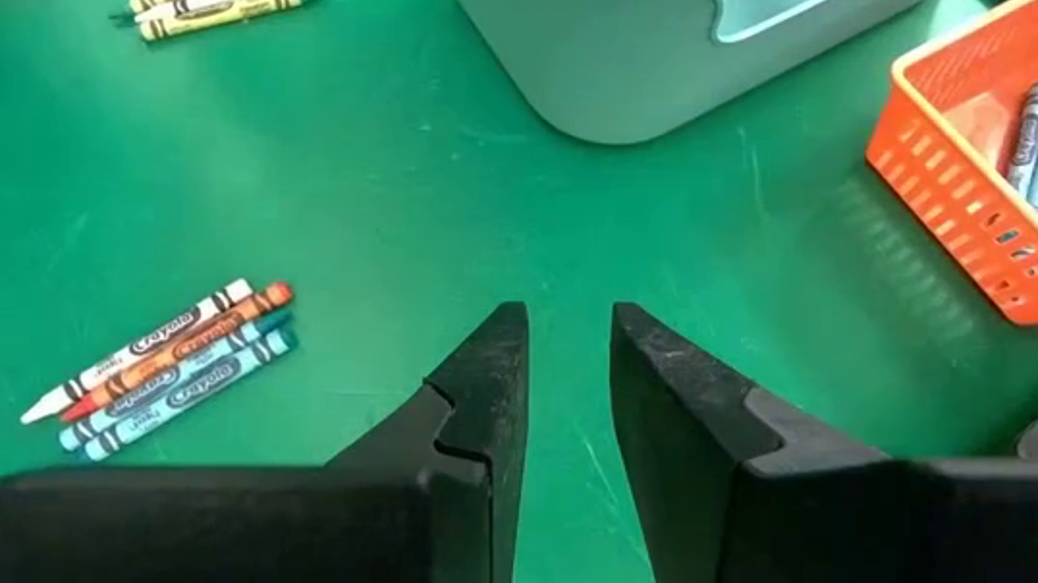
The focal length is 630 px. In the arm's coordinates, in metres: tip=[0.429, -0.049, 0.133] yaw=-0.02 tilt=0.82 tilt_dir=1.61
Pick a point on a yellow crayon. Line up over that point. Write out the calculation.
Yellow crayon: at (265, 2)
Going straight down, the gripper lands at: (576, 443)
Offset right in the picture ≈ -0.146 m
Offset up in the picture ≈ 0.206 m
Picture right, in the arm's axes = (cos(yaw), sin(yaw)) = (cos(-0.02), sin(-0.02)) = (1.000, -0.020)
Picture up, in the arm's axes = (-sin(yaw), cos(yaw)) = (0.020, 1.000)
Move = offset right × picture right + offset up × picture up = -0.146 × (1.000, -0.020) + 0.206 × (0.020, 1.000) = (-0.142, 0.209) m
Goal = tip + move = (0.429, -0.049) + (-0.142, 0.209) = (0.287, 0.160) m
Length of the move = √((-0.142)² + 0.209²) = 0.253 m
Lined up already (within 0.02 m)? 0.253 ≥ 0.02, so no
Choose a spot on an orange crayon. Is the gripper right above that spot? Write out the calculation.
Orange crayon: at (265, 302)
Going straight down, the gripper lands at: (576, 443)
Offset right in the picture ≈ -0.120 m
Offset up in the picture ≈ 0.053 m
Picture right, in the arm's axes = (cos(yaw), sin(yaw)) = (cos(-0.02), sin(-0.02)) = (1.000, -0.020)
Picture up, in the arm's axes = (-sin(yaw), cos(yaw)) = (0.020, 1.000)
Move = offset right × picture right + offset up × picture up = -0.120 × (1.000, -0.020) + 0.053 × (0.020, 1.000) = (-0.119, 0.055) m
Goal = tip + move = (0.429, -0.049) + (-0.119, 0.055) = (0.310, 0.006) m
Length of the move = √((-0.119)² + 0.055²) = 0.131 m
Lined up (within 0.02 m)? 0.131 ≥ 0.02, so no
